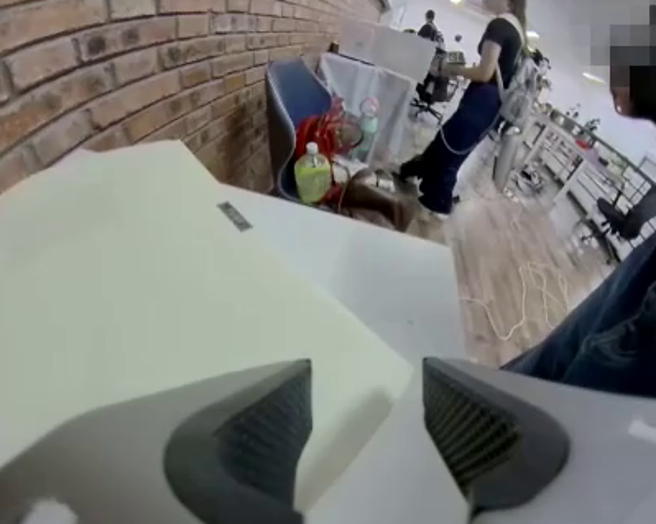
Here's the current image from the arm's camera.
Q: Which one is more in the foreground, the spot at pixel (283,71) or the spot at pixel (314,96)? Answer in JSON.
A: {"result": "spot at pixel (283,71)"}
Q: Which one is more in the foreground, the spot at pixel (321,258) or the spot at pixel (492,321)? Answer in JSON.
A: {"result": "spot at pixel (321,258)"}
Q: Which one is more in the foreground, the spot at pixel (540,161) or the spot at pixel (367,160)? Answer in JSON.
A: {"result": "spot at pixel (367,160)"}
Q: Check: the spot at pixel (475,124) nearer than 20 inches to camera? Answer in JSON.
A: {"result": false}
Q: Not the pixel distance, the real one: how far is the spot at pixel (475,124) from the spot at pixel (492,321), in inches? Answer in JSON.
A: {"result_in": 42.4}
